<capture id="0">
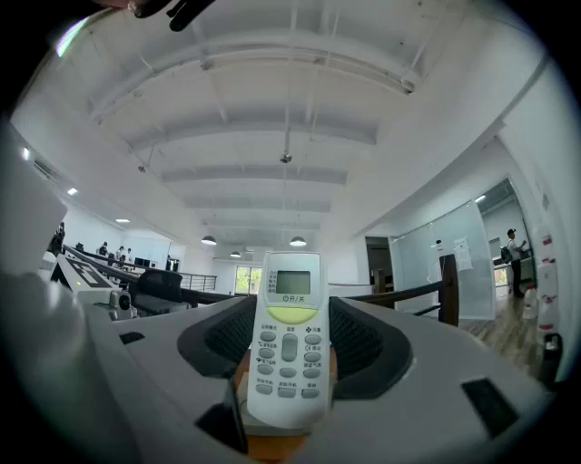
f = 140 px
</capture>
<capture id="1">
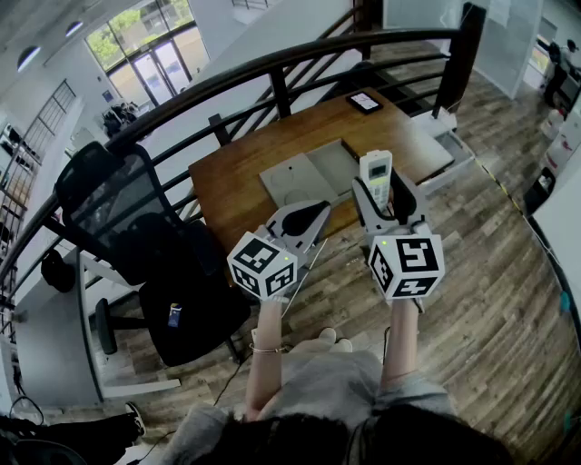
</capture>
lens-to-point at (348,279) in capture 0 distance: 3.5 m.
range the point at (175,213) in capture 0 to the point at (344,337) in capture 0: 5.4 m.
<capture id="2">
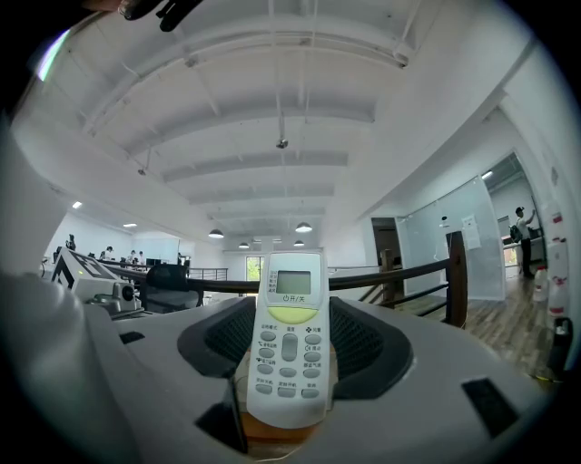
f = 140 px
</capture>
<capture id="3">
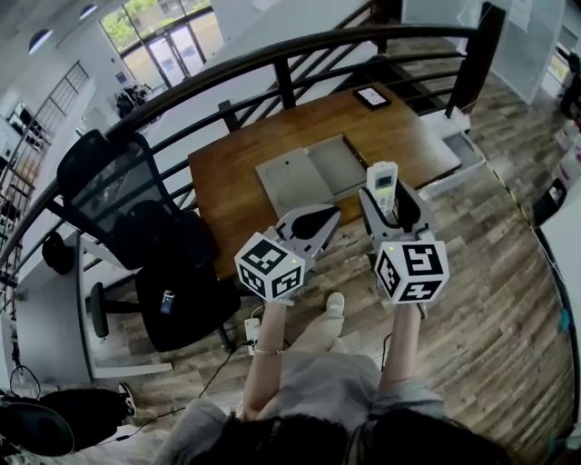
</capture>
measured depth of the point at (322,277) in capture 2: 0.1 m.
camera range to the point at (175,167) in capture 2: 2.9 m.
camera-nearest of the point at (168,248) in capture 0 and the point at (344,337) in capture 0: The point at (344,337) in capture 0.
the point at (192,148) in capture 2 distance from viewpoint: 2.5 m.
